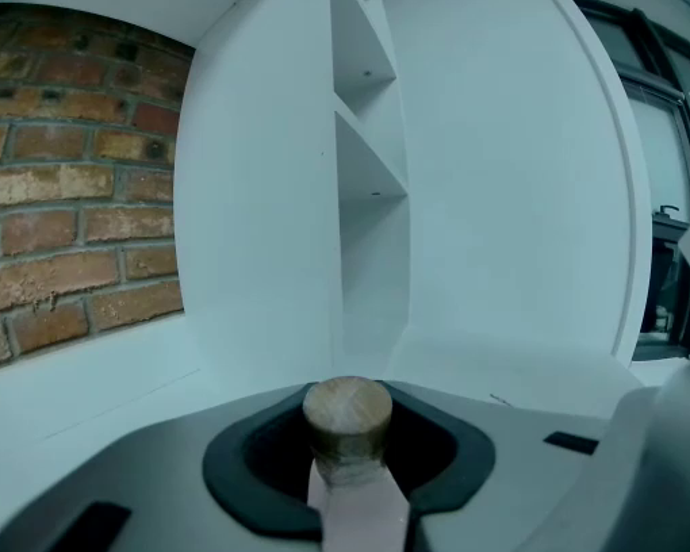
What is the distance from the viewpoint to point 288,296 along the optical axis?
0.434 ft

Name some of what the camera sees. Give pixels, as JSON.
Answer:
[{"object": "cork stopper", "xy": [347, 410]}, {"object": "small clear bottle", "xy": [356, 518]}]

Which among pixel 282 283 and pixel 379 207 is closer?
pixel 282 283

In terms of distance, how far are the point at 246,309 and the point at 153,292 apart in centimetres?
22.1

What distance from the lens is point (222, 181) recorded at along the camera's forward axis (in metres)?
0.15

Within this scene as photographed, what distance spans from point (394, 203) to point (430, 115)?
0.644 ft

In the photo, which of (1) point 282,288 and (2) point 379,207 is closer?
(1) point 282,288

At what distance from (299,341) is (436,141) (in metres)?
0.41

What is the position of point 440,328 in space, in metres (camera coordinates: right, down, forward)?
(0.183, 0.098, 0.364)

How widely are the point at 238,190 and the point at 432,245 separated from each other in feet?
1.05

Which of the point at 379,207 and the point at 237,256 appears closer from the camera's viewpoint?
the point at 237,256

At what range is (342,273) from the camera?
405 mm

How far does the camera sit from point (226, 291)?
0.540 ft

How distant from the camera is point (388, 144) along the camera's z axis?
1.099 ft

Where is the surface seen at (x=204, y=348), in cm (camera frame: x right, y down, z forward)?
(-16.5, 8.4, 20.3)

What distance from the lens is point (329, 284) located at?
0.395ft

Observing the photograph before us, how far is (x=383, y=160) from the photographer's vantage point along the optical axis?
0.20 m

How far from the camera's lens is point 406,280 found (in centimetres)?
35.6
